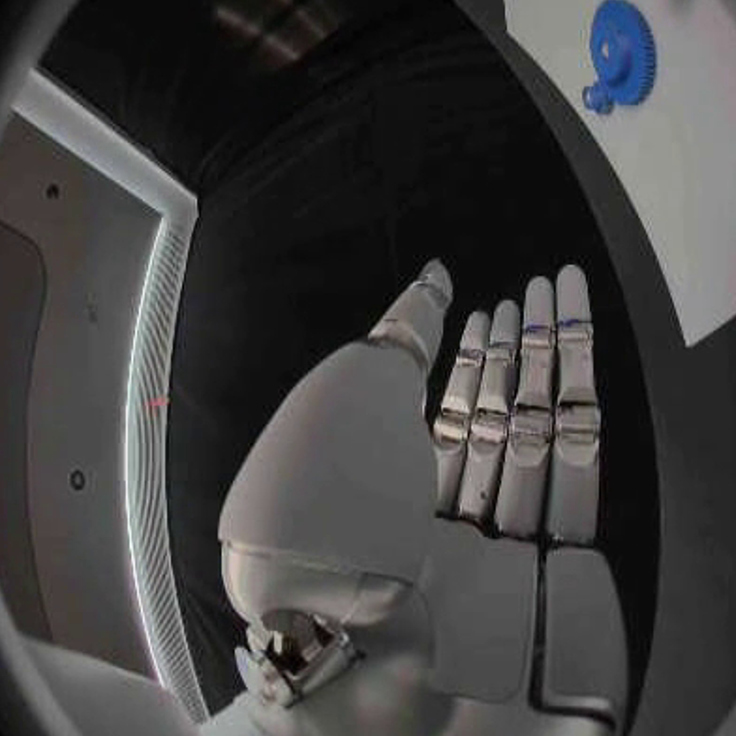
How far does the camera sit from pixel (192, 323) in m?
1.44 metres
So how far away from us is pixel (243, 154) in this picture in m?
1.53 metres
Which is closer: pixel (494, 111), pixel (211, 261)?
pixel (494, 111)
